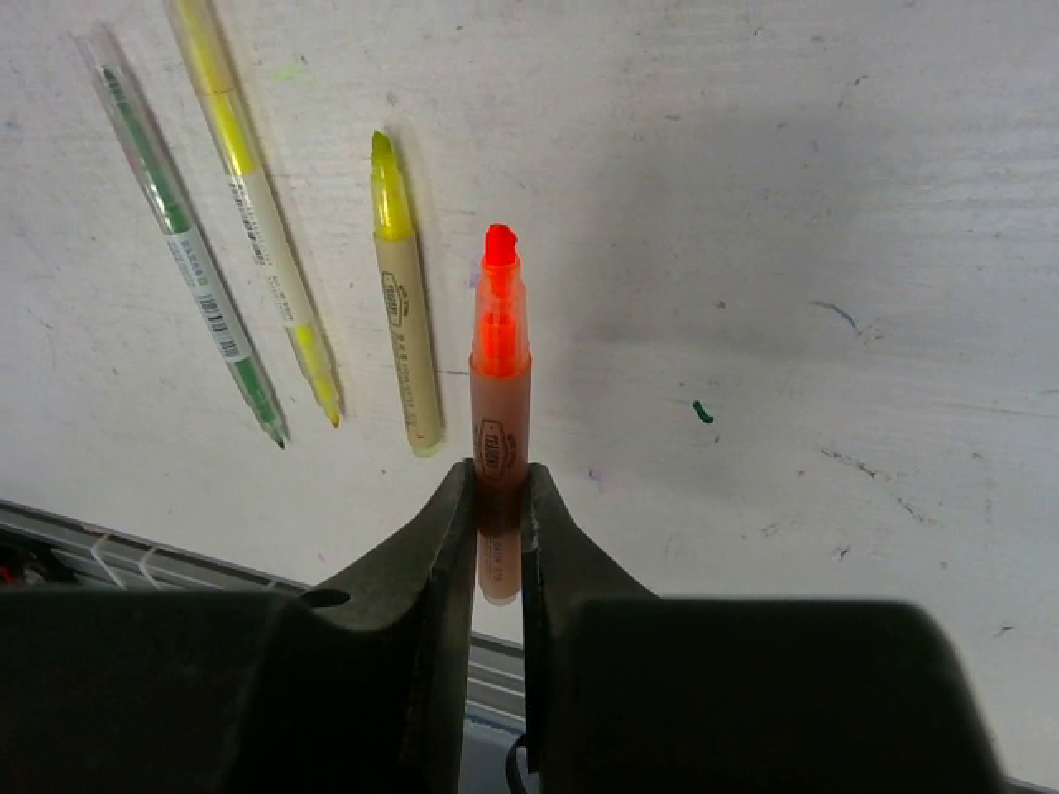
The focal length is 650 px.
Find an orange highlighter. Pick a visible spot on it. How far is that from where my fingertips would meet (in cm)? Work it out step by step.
Where the fingertips would meet: pixel (502, 479), depth ≈ 14.9 cm
Orange highlighter: pixel (502, 363), depth ≈ 11.4 cm
Ahead = object depth - fingertip depth = 11.4 - 14.9 = -3.5 cm
Right of the fingertips ≈ 0.1 cm
Down from the fingertips ≈ -2.4 cm
Straight-line distance = sqrt(ahead^2 + right^2 + down^2) = sqrt((-3.5)^2 + 0.1^2 + (-2.4)^2) = 4.2 cm
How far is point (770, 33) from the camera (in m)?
0.118
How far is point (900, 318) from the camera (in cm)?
14.3
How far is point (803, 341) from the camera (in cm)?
15.5
